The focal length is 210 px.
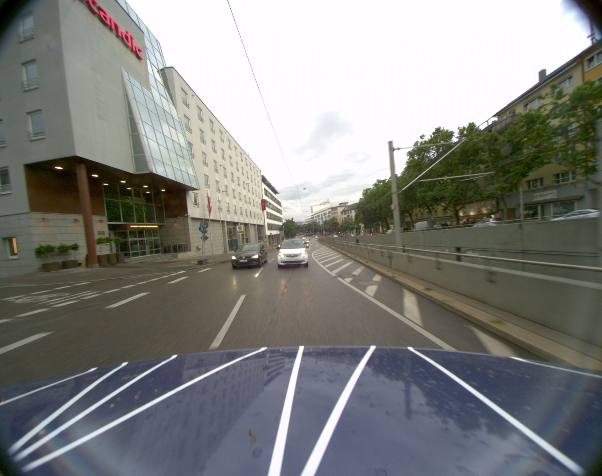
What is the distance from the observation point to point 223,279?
9.56 m

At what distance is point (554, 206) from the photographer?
2722 cm

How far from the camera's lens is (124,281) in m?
9.95

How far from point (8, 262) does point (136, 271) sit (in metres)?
8.71

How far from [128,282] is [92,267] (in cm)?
582

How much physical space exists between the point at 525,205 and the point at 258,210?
4826 cm

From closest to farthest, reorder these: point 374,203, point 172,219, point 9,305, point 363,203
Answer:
point 9,305
point 172,219
point 374,203
point 363,203

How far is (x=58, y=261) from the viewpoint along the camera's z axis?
44.7 ft

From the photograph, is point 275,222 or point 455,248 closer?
point 455,248

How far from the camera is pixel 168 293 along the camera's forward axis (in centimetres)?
724

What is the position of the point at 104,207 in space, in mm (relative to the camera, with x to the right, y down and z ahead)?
(-15521, -2588, 16565)

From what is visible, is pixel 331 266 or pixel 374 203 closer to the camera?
pixel 331 266

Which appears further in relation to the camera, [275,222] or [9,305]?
[275,222]

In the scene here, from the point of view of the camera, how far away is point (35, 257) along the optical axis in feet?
41.5

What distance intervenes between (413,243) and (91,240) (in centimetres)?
2767

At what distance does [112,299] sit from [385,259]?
32.4 ft

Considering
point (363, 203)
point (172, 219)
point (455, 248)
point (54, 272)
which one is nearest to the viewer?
point (54, 272)

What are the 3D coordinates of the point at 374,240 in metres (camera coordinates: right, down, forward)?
(13.60, 0.04, 39.72)

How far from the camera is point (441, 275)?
17.1 ft

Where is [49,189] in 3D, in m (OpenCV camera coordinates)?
(-16.19, -3.23, 13.53)

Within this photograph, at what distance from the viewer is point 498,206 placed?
35712mm

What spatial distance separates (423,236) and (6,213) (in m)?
31.8

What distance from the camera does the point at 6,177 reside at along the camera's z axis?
526 inches
